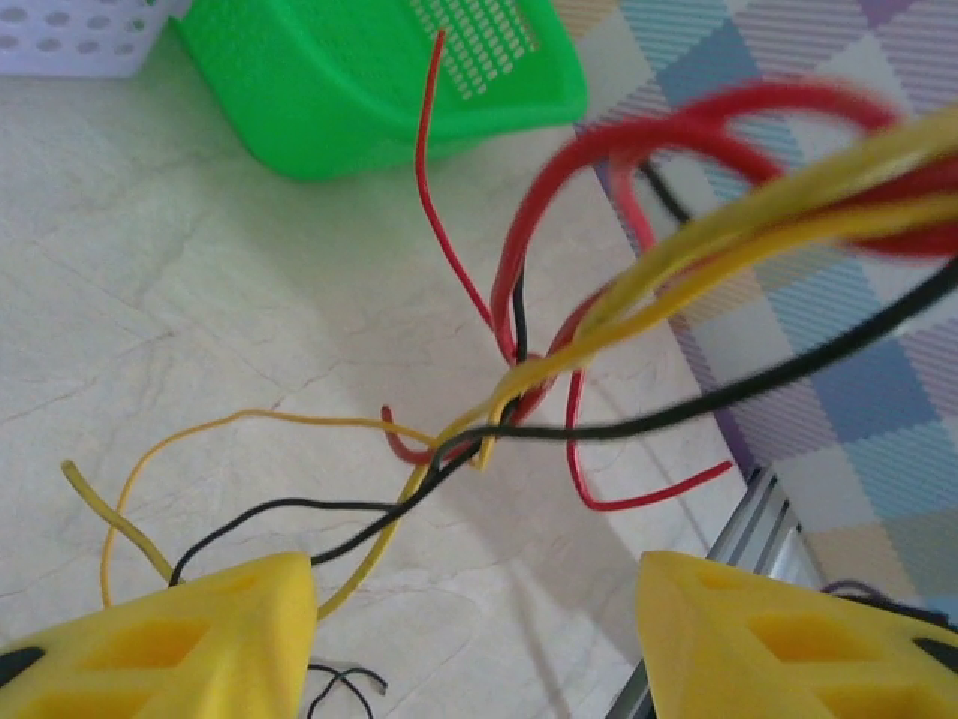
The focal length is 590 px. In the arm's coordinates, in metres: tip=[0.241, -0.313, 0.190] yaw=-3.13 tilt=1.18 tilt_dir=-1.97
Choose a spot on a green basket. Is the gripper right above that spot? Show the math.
Green basket: pixel (318, 81)
Going straight down, the gripper lands at: (129, 661)
Offset right in the picture ~ -0.017 m (measured parallel to the ground, though from here the point appears right of the landing spot)
Offset up in the picture ~ 0.193 m
Picture right, in the arm's axes = (cos(yaw), sin(yaw)) = (cos(-3.13), sin(-3.13)) = (-1.000, -0.012)
Picture up, in the arm's axes = (-sin(yaw), cos(yaw)) = (0.012, -1.000)
Move = offset right * picture right + offset up * picture up = -0.017 * (-1.000, -0.012) + 0.193 * (0.012, -1.000) = (0.019, -0.193) m
New position = tip + move = (0.241, -0.313) + (0.019, -0.193) = (0.260, -0.506) m
Length of the move = sqrt(0.019**2 + (-0.193)**2) = 0.194 m
Lined up (within 0.02 m)? 0.194 >= 0.02, so no
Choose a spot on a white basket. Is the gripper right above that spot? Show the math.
White basket: pixel (54, 38)
Going straight down, the gripper lands at: (129, 661)
Offset right in the picture ~ -0.098 m
Offset up in the picture ~ 0.209 m
Picture right, in the arm's axes = (cos(yaw), sin(yaw)) = (cos(-3.13), sin(-3.13)) = (-1.000, -0.012)
Picture up, in the arm's axes = (-sin(yaw), cos(yaw)) = (0.012, -1.000)
Move = offset right * picture right + offset up * picture up = -0.098 * (-1.000, -0.012) + 0.209 * (0.012, -1.000) = (0.101, -0.208) m
New position = tip + move = (0.241, -0.313) + (0.101, -0.208) = (0.342, -0.521) m
Length of the move = sqrt(0.101**2 + (-0.208)**2) = 0.231 m
Lined up (within 0.02 m)? 0.231 >= 0.02, so no
